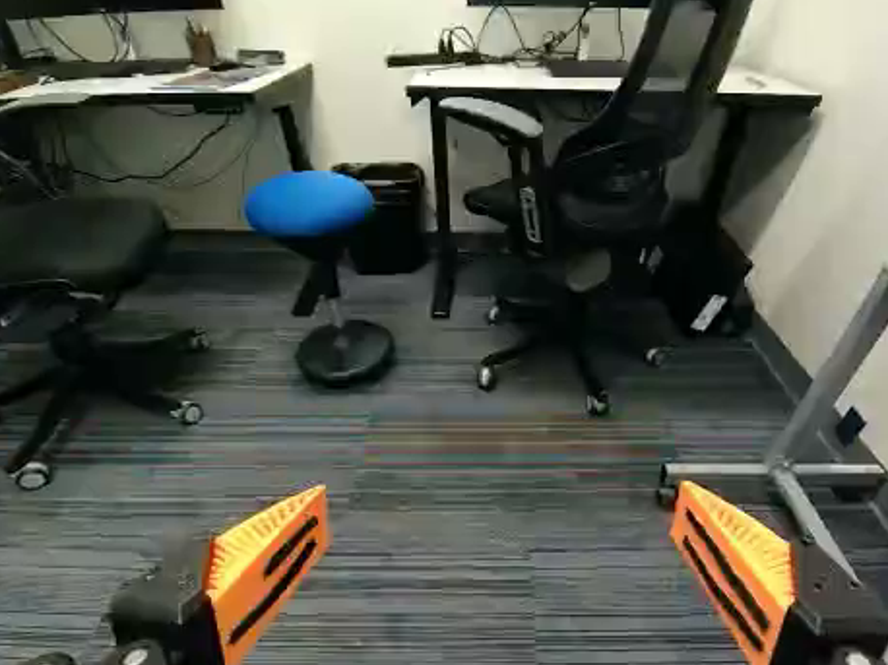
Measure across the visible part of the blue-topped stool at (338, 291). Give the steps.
Actual size ≈ 59.1 cm
Endpoints: (297, 173), (369, 378)
Apparent size = √((369 - 297)² + (378 - 173)²) = 217 px
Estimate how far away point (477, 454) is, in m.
1.268
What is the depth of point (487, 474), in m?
1.218
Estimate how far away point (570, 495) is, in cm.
116.9
